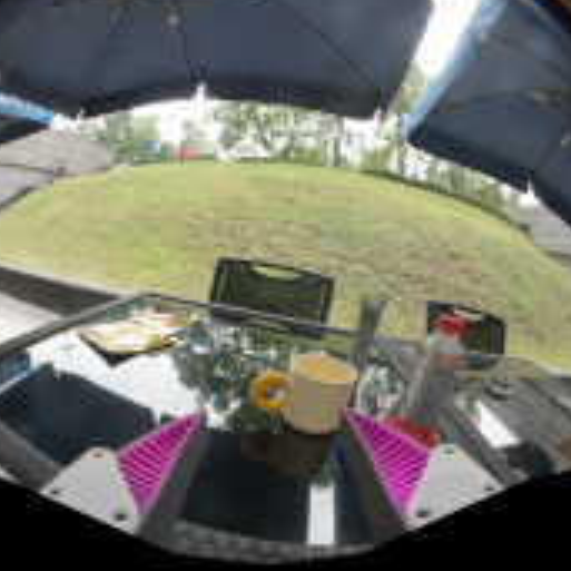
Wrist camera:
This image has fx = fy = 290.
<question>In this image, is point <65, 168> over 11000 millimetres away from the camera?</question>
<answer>no</answer>
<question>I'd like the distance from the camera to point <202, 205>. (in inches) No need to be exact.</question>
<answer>169 inches</answer>
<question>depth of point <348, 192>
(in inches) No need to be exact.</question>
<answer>192 inches</answer>
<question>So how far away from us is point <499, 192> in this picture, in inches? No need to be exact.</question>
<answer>181 inches</answer>
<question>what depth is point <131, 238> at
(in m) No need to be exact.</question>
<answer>3.59 metres</answer>
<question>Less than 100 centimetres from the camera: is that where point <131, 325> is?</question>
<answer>yes</answer>
